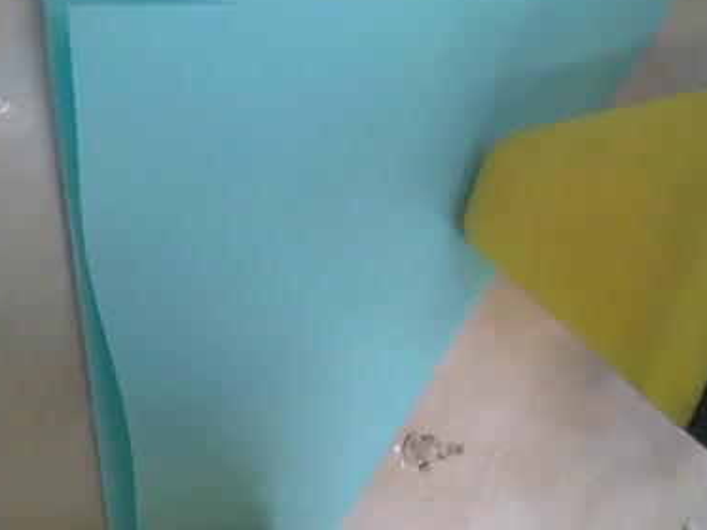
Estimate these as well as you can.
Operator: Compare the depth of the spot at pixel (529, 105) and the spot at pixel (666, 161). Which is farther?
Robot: spot at pixel (529, 105)
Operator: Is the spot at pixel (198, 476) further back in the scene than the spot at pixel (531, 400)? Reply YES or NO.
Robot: NO
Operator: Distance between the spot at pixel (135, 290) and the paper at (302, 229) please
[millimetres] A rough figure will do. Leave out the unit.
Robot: 22
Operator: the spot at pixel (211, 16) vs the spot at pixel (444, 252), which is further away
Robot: spot at pixel (444, 252)
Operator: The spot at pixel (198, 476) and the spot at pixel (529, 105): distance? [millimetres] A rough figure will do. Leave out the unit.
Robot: 68
